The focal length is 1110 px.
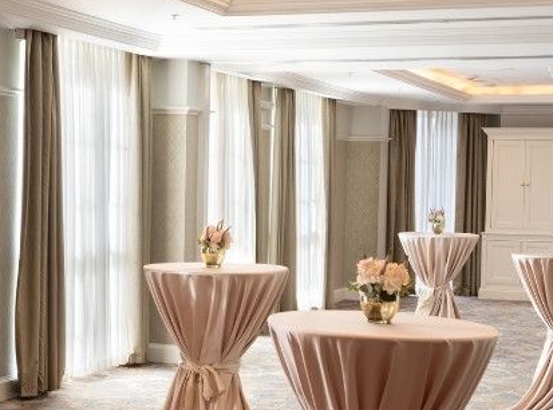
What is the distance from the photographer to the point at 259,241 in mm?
12213

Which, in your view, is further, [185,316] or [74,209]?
[74,209]

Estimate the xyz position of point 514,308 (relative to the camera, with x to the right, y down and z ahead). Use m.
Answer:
(3.20, 1.40, 15.16)

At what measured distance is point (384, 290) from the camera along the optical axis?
4.33 m

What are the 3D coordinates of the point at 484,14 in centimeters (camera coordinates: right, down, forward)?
(144, -133, 789)

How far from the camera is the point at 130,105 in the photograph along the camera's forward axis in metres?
9.59

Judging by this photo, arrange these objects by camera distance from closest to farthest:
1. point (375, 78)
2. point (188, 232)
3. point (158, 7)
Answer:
point (158, 7) → point (188, 232) → point (375, 78)

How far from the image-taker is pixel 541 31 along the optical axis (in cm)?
845

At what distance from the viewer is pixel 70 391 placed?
832 cm

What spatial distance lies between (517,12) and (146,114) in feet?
11.2

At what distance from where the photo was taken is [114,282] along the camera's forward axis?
9495mm

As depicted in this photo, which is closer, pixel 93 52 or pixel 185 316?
pixel 185 316

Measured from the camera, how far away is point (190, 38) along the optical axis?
9.12m

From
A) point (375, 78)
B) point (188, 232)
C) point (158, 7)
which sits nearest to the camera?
point (158, 7)

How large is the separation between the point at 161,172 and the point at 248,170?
226 centimetres

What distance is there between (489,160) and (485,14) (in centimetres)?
904

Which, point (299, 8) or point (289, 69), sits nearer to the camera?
point (299, 8)

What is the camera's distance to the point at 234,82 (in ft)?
38.7

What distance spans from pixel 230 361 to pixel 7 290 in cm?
259

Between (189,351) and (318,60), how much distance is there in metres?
4.87

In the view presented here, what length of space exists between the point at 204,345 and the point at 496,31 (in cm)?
381

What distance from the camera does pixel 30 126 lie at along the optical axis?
8.02 meters

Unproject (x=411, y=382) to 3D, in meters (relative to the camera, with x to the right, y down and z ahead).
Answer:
(0.46, 0.61, 3.84)
